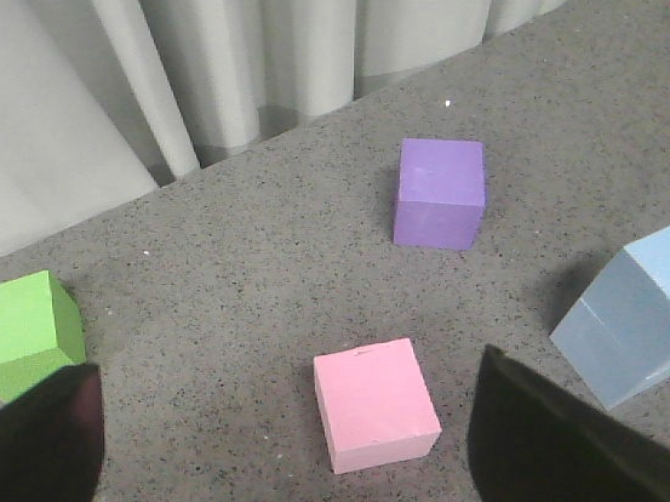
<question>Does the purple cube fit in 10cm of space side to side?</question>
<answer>yes</answer>
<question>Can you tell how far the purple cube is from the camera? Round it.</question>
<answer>Close to 42cm.</answer>
